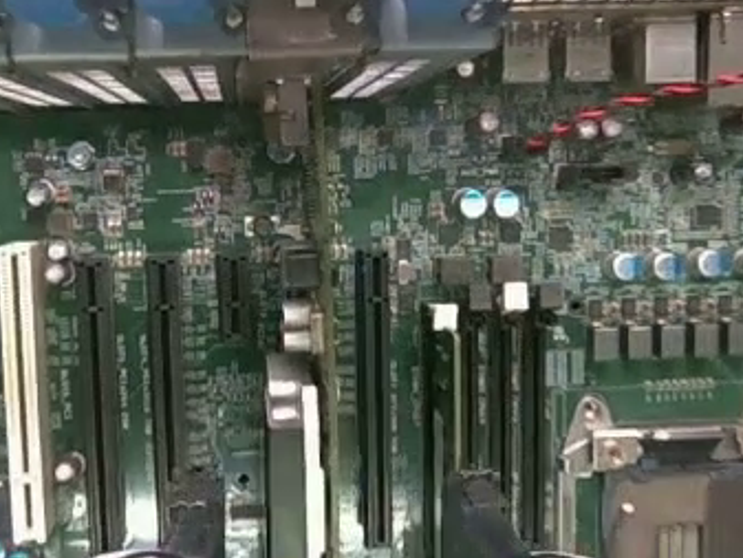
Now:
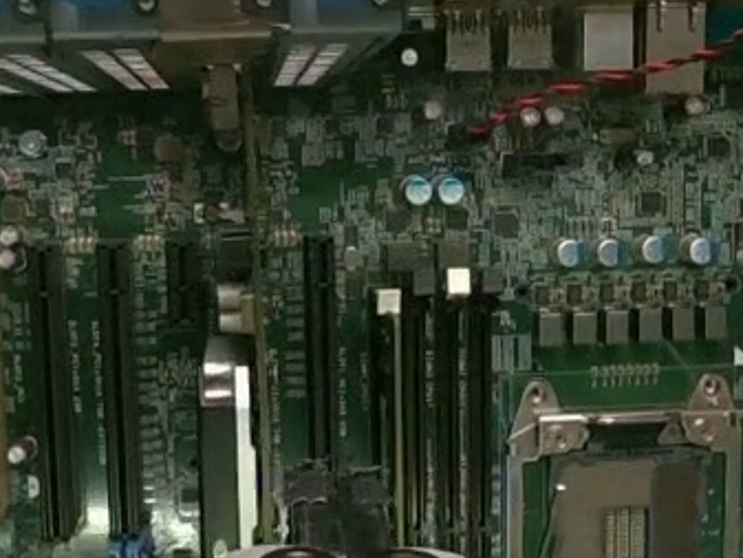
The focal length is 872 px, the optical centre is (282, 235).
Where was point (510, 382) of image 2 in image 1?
[563, 397]
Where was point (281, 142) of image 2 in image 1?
[333, 154]
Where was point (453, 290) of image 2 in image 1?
[510, 305]
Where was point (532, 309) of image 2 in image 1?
[586, 324]
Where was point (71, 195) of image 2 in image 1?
[119, 208]
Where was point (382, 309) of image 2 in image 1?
[439, 325]
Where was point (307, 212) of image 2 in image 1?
[359, 225]
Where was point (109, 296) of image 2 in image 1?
[159, 311]
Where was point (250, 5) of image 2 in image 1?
[340, 22]
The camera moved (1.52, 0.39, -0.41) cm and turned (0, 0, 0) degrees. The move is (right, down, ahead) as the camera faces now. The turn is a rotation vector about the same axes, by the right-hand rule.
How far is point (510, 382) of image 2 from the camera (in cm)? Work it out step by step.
In image 1: (563, 397)
Lens distortion: small
Corrected for the turn = (563, 397) rotated by (0, 0, 0) degrees = (563, 397)
Disparity in x = 563 - 510 = 53 px
Pixels from centre = 563 - 282 = 281 px
Depth = (focal length * move right - pixels from centre * move ahead) / disparity = (872 * 1.52 - 281 * (-0.41)) / 53 = (1325.44 - (-115.21)) / 53 = 1440.65 / 53 = 27.2 cm
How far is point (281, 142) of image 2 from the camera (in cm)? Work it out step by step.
In image 1: (333, 154)
Lens distortion: small
Corrected for the turn = (333, 154) rotated by (0, 0, 0) degrees = (333, 154)
Disparity in x = 333 - 281 = 52 px
Pixels from centre = 333 - 282 = 51 px
Depth = (focal length * move right - pixels from centre * move ahead) / disparity = (872 * 1.52 - 51 * (-0.41)) / 52 = (1325.44 - (-20.91)) / 52 = 1346.35 / 52 = 25.9 cm
